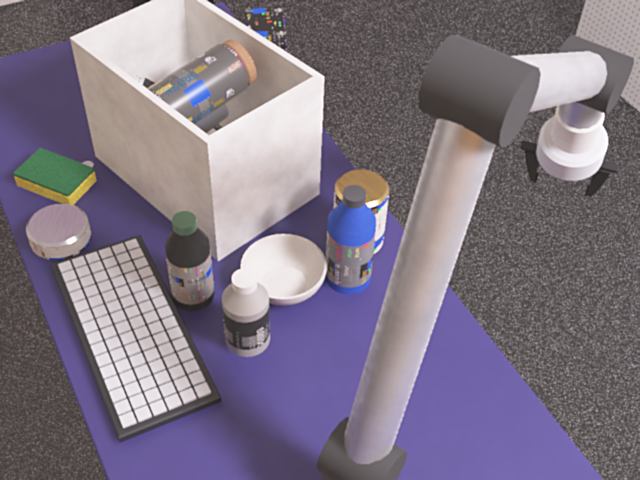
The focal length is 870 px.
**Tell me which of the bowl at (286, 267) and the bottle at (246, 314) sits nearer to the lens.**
the bottle

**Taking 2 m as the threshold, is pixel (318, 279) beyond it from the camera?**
no

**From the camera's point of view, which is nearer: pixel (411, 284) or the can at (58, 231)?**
pixel (411, 284)

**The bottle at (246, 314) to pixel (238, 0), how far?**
2.5 m

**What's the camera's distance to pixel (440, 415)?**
1.1 m

